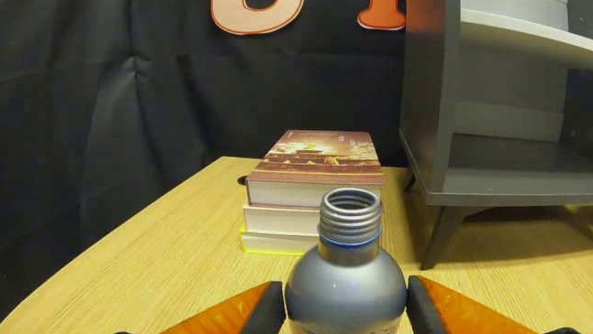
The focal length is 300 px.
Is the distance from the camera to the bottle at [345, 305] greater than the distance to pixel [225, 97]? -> no
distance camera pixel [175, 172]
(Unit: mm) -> 968 mm
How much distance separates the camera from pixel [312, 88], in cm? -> 73.0 cm
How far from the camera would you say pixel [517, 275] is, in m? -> 0.294 m
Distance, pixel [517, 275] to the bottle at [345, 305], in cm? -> 35.1 cm
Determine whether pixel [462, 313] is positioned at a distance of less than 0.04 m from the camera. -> no
